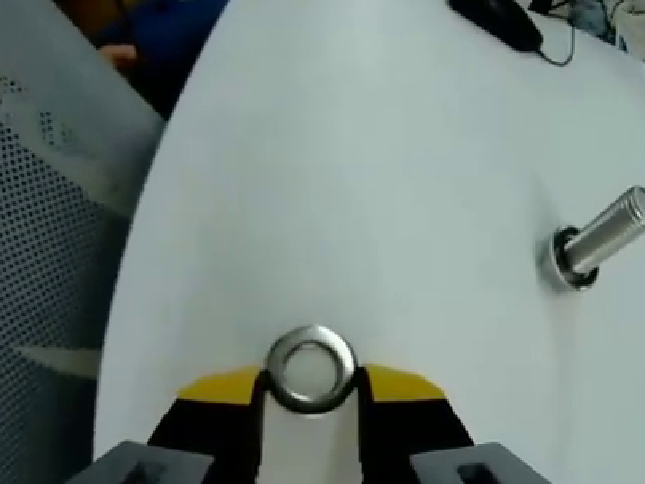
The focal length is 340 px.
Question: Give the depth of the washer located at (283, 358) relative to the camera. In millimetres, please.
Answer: Estimated at 126 millimetres.

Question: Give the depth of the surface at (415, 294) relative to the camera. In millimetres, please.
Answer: Estimated at 144 millimetres.

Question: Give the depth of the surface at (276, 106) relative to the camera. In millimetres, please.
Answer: Estimated at 192 millimetres.

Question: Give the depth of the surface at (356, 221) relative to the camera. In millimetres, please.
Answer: Estimated at 159 millimetres.

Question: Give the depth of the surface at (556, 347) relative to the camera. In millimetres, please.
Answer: Estimated at 132 millimetres.

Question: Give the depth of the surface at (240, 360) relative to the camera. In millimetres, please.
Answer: Estimated at 130 millimetres.

